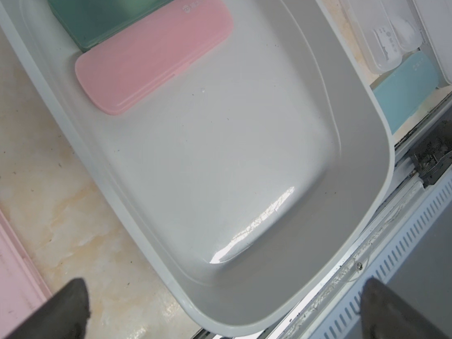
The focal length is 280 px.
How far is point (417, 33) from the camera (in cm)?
52.9
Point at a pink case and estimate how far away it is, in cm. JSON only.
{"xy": [128, 65], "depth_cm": 31.9}
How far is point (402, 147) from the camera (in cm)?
47.4
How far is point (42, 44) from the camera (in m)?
0.306
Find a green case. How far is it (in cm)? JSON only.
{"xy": [104, 0], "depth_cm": 31.8}
